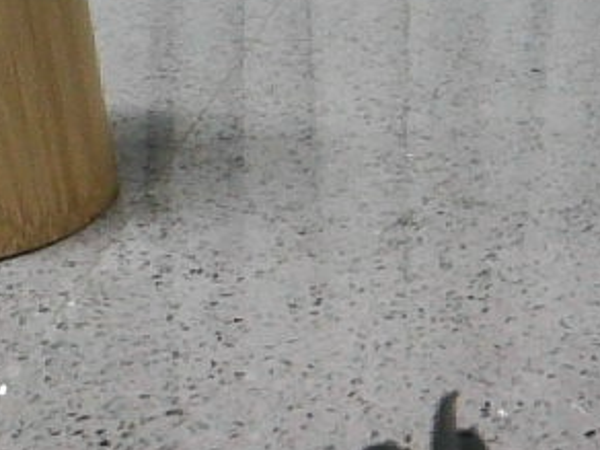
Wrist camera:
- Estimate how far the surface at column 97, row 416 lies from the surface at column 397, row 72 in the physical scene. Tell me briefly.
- Just about 0.221 metres.
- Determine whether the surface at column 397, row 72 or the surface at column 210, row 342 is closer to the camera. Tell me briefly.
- Should be the surface at column 210, row 342.
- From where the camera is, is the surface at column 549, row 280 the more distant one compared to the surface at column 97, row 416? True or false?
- True.
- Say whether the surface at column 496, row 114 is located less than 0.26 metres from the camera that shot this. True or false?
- False.
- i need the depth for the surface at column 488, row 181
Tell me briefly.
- Maybe 0.322 metres.
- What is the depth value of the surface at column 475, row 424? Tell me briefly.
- Depth: 0.222 metres.
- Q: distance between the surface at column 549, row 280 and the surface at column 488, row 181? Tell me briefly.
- Roughly 0.060 metres in a straight line.
